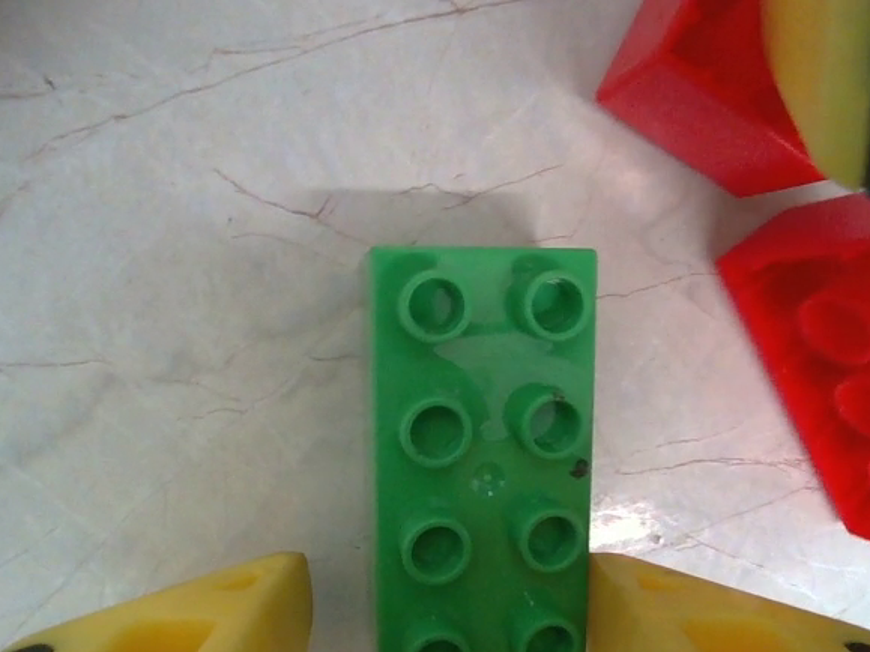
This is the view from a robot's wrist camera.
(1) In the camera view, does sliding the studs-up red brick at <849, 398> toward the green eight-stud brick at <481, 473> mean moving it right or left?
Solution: Left.
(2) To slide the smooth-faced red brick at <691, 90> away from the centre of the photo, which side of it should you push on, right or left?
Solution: Left.
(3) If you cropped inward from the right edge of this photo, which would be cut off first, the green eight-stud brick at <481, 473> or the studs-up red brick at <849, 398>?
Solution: The studs-up red brick.
